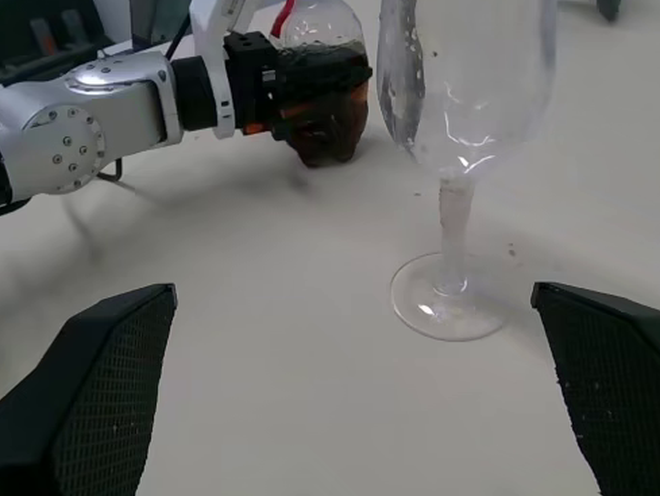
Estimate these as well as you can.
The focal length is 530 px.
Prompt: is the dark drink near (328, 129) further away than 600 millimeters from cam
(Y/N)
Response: N

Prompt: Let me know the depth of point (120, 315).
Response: 77 millimeters

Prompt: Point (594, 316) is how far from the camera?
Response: 86 millimeters

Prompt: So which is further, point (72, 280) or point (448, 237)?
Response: point (72, 280)

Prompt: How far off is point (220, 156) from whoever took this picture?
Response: 436 millimeters

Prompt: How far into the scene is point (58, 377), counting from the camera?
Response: 64 millimeters

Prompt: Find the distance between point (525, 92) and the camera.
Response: 194 millimeters

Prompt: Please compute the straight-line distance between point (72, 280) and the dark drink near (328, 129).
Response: 208 millimeters

